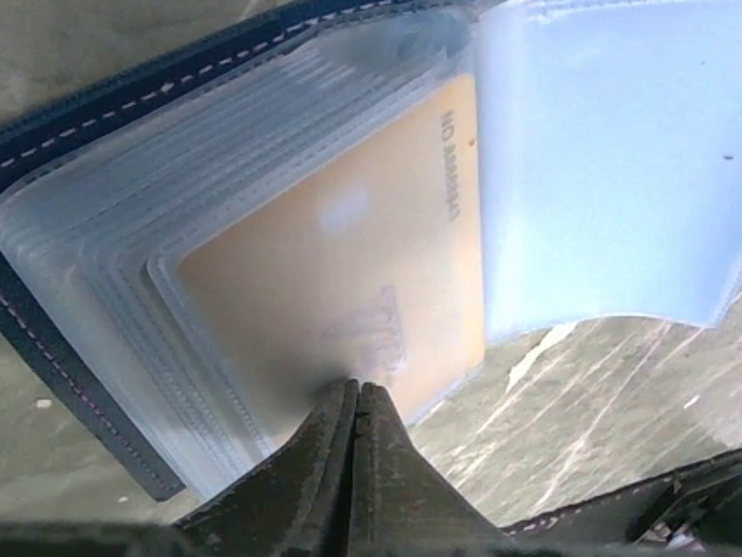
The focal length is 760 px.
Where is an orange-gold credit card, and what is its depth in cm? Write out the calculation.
Position in the image: (332, 287)
Edges: (232, 380), (478, 218)
Size in pixels = sqrt((478 - 232)**2 + (380 - 218)**2) = 295 px
True size ~ 5.3 cm
Depth = focal length * true size / size in pixels = 760 * 5.3 / 295 = 13.7 cm
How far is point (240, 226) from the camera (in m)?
0.103
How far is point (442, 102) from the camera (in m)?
0.113
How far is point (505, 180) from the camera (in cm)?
13.9
